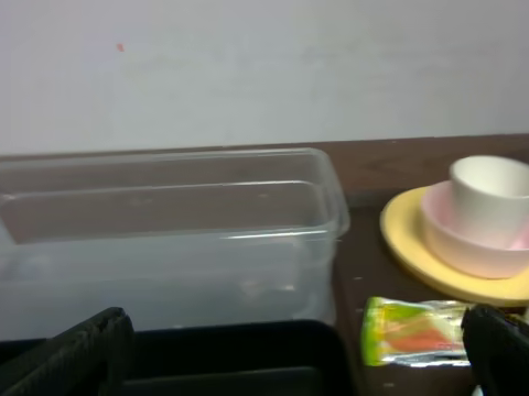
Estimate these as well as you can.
### Does aligning the hand with the snack wrapper at [411, 331] involve moving right? True or false?
true

### How much more must the gripper move forward for its fingers to be level with the pink bowl at [495, 263]? Measure in centimeters. Number only.
18.0

### In the left-right direction, how far is the pink bowl at [495, 263] from the fingers? Measure in centimeters. Number only. Count right as positive.
17.2

### How far is it, along the gripper's heading, from the fingertips to the snack wrapper at [411, 331]? Measure in centimeters. Number only.
12.9

### For the gripper to line up with the snack wrapper at [411, 331], what vertical move in the end effector's frame is needed? Measure in centimeters. Number only. Positive means down.
13.9

